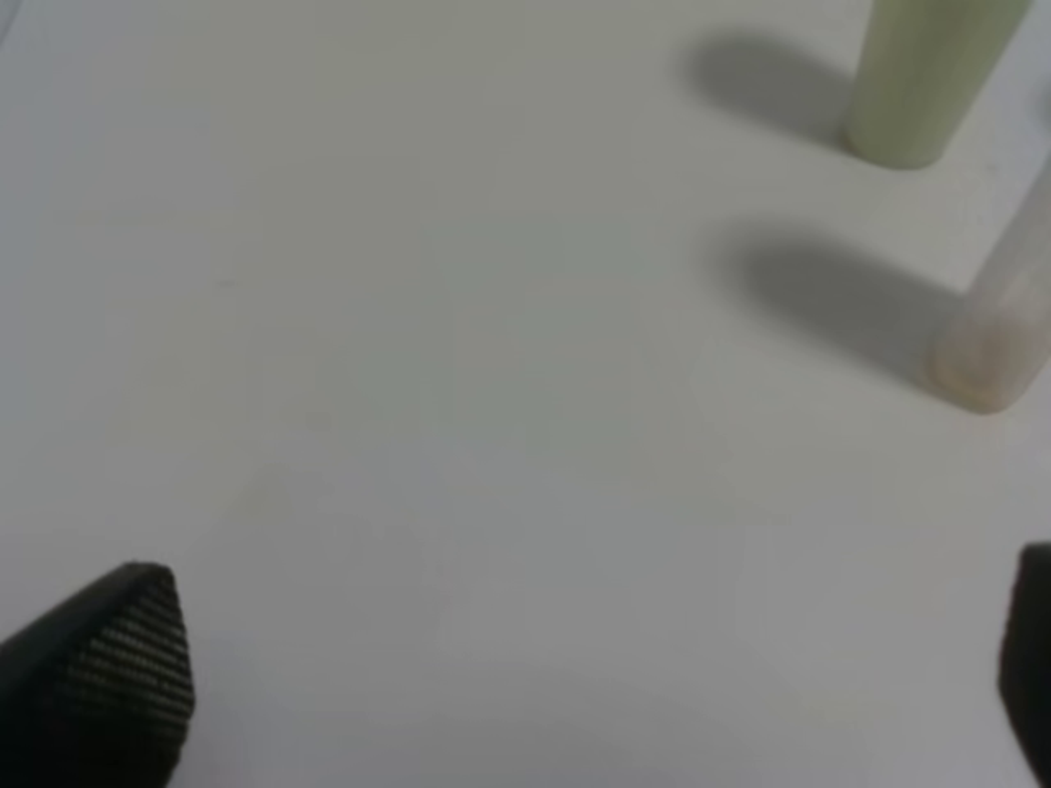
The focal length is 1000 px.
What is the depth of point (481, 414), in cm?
37.2
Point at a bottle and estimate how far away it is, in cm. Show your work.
Location: (931, 50)
Edges: (860, 61), (981, 88)
Size in the image = √((981 - 860)² + (88 - 61)²) = 124 px
True size ≈ 5.2 cm
Distance from the camera = focal length · true size / size in the image = 1000 · 5.2 / 124 = 41.9 cm
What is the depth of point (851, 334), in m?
0.404
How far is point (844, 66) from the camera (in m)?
0.526
